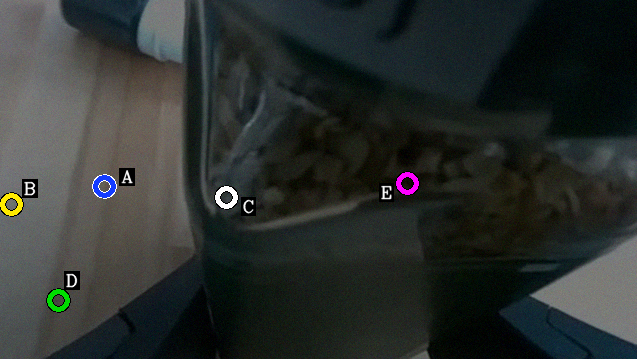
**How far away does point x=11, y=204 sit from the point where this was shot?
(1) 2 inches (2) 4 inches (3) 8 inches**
2

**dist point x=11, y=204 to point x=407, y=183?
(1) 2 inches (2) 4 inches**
2

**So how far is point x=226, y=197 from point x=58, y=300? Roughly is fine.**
3 inches

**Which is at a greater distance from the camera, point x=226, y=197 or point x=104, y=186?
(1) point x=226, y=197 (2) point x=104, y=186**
2

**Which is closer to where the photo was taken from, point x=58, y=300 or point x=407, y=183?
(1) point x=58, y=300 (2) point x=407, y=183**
2

